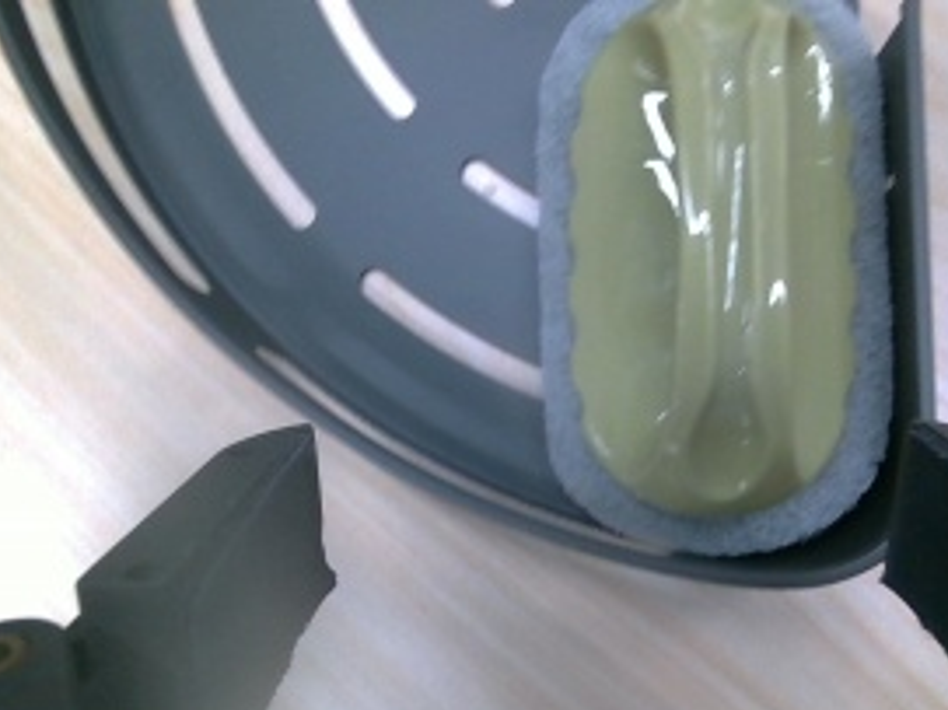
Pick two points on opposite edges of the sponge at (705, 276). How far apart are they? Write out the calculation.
Actual size ≈ 7.9 cm
Opposite edges: (540, 281), (886, 272)
Apparent size = √((886 − 540)² + (281 − 272)²) = 346 px
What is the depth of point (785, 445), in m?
0.150
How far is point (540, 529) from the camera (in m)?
0.193
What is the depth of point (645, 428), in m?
0.161
